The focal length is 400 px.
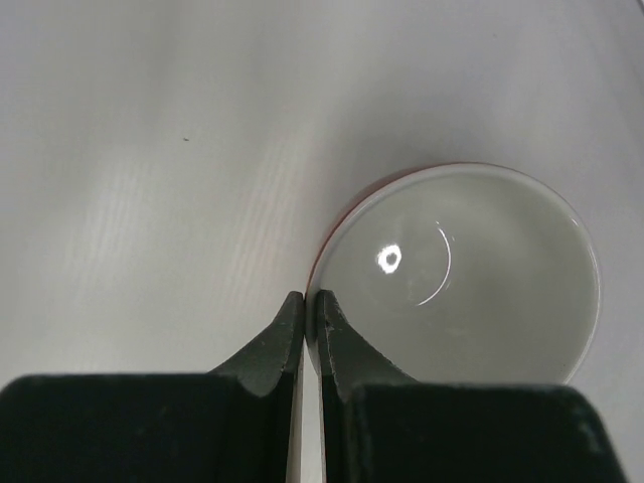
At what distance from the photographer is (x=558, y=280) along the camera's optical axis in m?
0.167

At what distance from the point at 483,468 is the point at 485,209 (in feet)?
0.527

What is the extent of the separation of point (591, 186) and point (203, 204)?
213 millimetres

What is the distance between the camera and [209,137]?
211mm

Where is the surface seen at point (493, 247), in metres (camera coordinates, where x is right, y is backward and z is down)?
(0.079, -0.181, 0.001)

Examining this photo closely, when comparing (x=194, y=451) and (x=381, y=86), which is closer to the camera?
(x=194, y=451)

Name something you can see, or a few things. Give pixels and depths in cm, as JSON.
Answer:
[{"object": "red mug", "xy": [463, 273], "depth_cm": 19.4}]

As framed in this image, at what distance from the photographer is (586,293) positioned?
6.36 inches

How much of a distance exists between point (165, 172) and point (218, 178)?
0.097 feet

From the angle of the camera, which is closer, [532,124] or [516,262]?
[516,262]

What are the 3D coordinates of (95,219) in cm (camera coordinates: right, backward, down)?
(-12.9, -22.2, -1.4)

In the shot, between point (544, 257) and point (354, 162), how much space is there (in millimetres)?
102

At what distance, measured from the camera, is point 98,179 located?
8.53 inches

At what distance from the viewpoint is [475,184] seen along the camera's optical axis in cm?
16.8

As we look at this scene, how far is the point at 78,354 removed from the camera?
0.241 metres

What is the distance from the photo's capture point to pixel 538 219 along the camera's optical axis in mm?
165

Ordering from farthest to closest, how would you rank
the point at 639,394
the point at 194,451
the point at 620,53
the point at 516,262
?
the point at 639,394 → the point at 620,53 → the point at 516,262 → the point at 194,451

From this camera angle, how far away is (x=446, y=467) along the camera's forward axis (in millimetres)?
30
